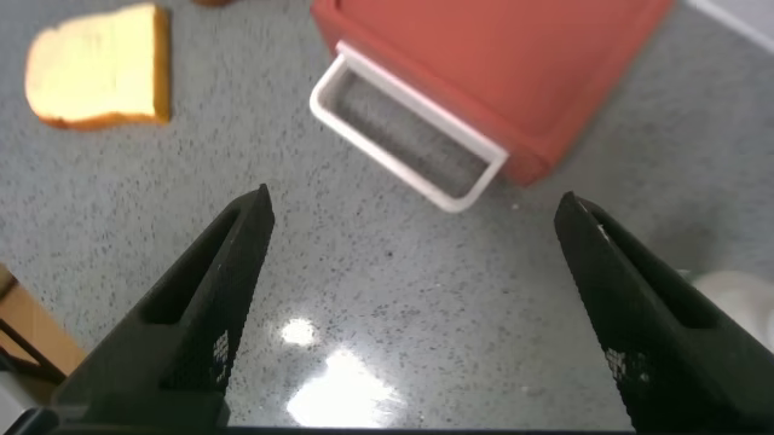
The white handle has a width of 56 mm.
The white handle has a depth from the camera of 297 mm.
Taking its longest dimension, the white handle measures about 148 mm.
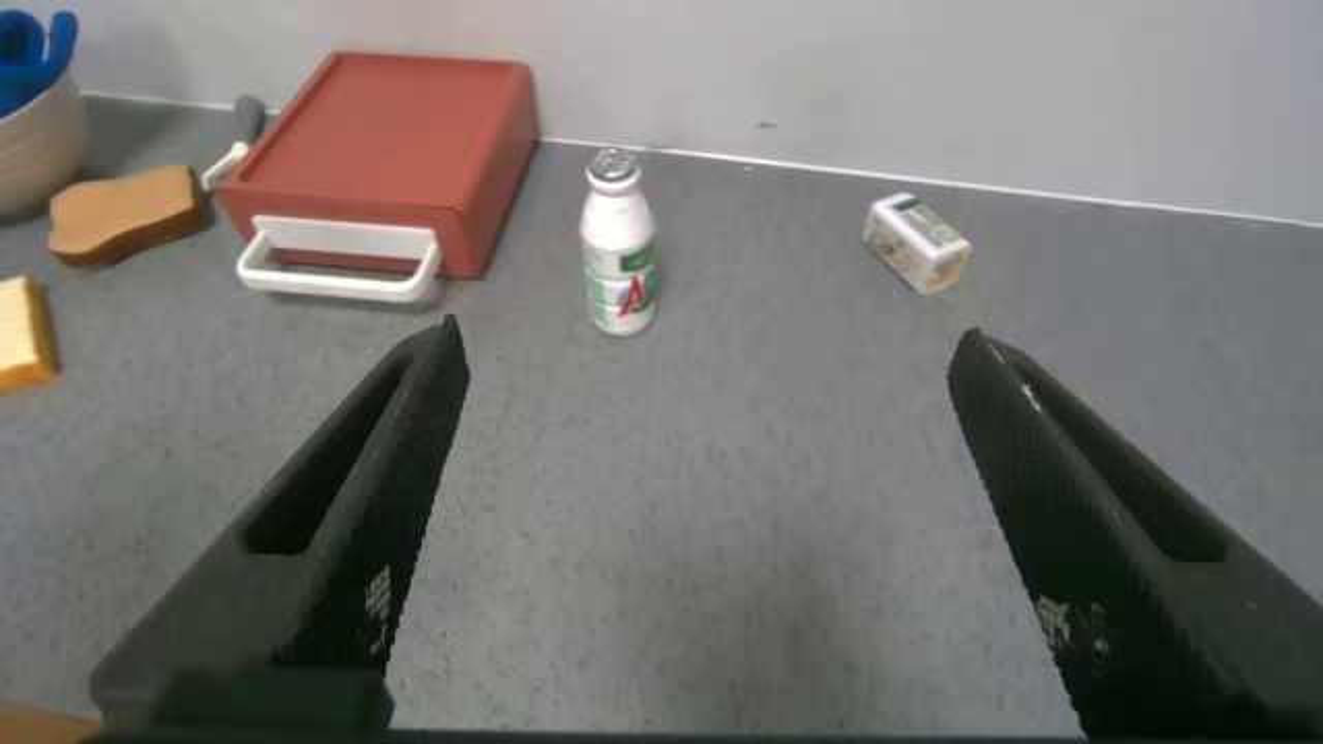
The white handle @ <356, 238> has a depth from the camera of 524 mm.
